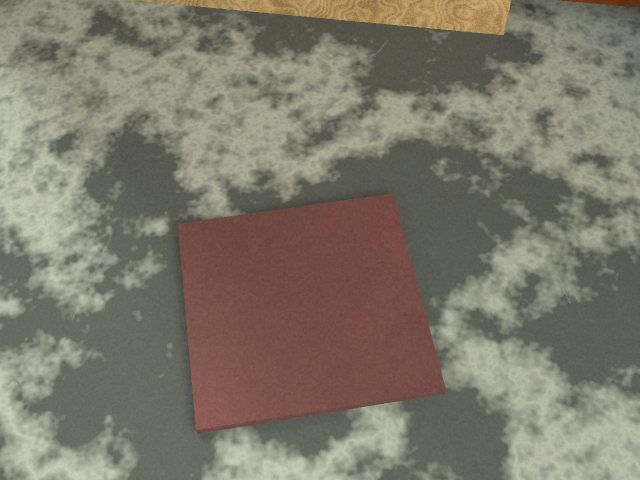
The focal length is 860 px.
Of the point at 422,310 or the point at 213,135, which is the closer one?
the point at 422,310

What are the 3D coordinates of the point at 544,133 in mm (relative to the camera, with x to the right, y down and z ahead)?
(83, -39, 315)

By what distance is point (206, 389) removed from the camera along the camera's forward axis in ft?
0.842

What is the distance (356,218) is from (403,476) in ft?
0.292

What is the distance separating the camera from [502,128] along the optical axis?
31.7cm

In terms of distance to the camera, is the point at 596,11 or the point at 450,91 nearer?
the point at 450,91

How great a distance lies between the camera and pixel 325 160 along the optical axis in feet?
1.015

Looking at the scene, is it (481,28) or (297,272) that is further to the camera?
(481,28)

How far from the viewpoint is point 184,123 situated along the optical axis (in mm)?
320

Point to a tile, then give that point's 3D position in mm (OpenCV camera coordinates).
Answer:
[303,313], at (-5, 23, 271)

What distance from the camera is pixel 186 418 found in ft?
0.835

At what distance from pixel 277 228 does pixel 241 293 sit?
0.091 feet

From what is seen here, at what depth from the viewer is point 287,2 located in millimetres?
348

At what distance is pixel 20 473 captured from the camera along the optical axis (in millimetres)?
246

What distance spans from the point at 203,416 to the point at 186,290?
44 millimetres

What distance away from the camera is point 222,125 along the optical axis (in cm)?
32.0

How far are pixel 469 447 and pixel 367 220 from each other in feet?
0.274

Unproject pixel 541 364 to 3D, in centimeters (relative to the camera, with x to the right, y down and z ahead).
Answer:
(6.8, 3.8, 26.3)
